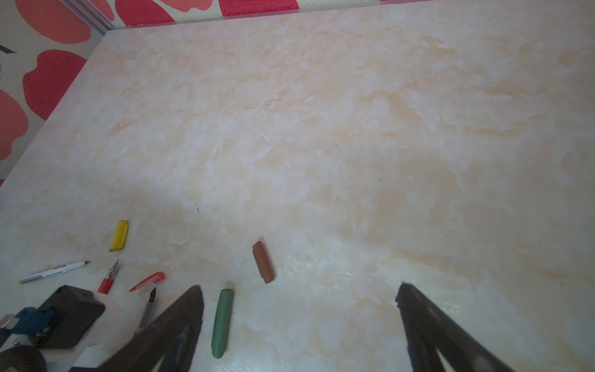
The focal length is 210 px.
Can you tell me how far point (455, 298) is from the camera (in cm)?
18.7

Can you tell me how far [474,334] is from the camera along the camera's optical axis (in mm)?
176

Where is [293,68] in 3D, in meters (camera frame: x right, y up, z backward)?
(-0.009, 0.169, -0.338)

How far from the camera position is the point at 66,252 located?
1.082 ft

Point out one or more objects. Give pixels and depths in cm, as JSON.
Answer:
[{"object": "green cap", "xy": [222, 321], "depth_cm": 22.2}, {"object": "white yellow-tipped pen", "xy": [52, 271], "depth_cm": 31.5}, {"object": "yellow cap", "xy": [119, 236], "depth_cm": 30.3}, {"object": "maroon cap", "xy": [263, 261], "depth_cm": 23.6}]

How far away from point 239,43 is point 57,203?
431mm

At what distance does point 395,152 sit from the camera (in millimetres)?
248

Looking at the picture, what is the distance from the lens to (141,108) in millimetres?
409

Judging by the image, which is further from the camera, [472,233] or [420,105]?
[420,105]

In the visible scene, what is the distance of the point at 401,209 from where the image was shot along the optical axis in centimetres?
22.5

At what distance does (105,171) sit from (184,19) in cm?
38.4

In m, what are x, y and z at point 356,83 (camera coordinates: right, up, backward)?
(0.082, 0.127, -0.296)

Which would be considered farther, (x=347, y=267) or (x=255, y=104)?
(x=255, y=104)

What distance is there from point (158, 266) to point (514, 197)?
1.359 feet

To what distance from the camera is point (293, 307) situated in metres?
0.219

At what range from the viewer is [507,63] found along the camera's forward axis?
250 millimetres

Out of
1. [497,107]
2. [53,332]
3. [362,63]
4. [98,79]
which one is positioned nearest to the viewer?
[53,332]

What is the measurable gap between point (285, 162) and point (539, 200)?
263 millimetres
